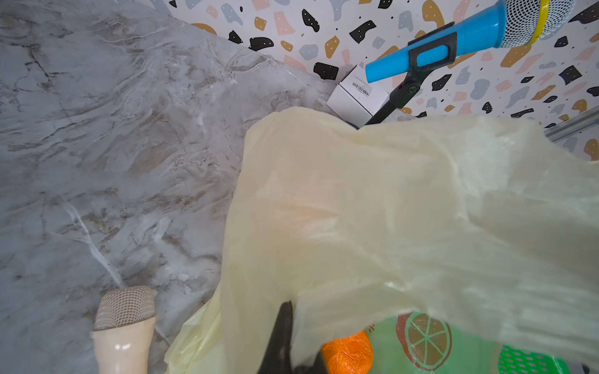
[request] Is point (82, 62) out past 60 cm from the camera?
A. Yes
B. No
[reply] B.
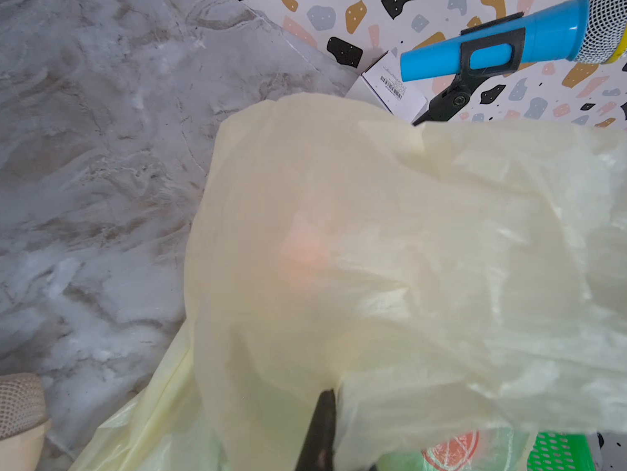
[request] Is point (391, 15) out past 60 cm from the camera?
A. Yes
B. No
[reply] B.
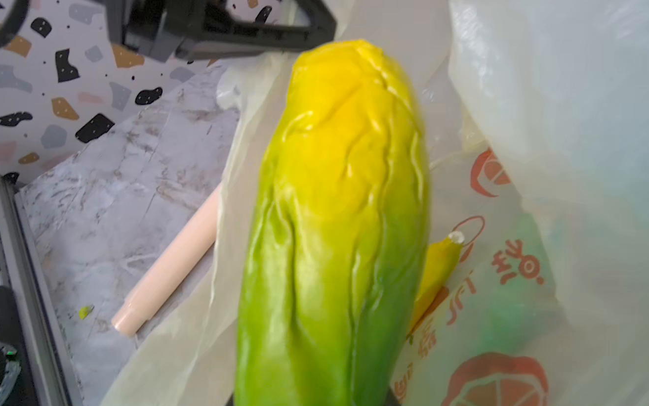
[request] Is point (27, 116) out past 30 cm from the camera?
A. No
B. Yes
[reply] B.
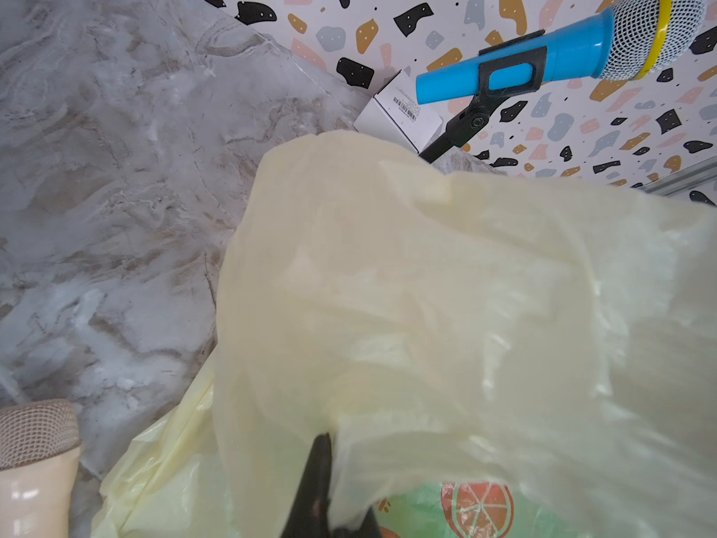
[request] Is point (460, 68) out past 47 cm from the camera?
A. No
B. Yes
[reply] A.
